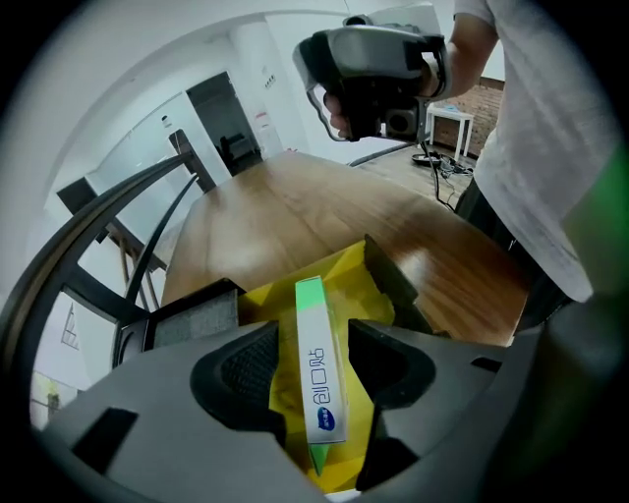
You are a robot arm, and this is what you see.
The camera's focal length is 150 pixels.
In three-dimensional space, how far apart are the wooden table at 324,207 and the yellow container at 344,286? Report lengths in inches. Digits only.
6.5
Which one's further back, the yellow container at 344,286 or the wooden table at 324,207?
wooden table
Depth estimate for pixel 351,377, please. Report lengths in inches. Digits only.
4.4
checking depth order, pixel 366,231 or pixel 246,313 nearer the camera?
pixel 246,313
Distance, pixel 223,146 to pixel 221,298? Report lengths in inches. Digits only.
172.8
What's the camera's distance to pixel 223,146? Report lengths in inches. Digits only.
114.0
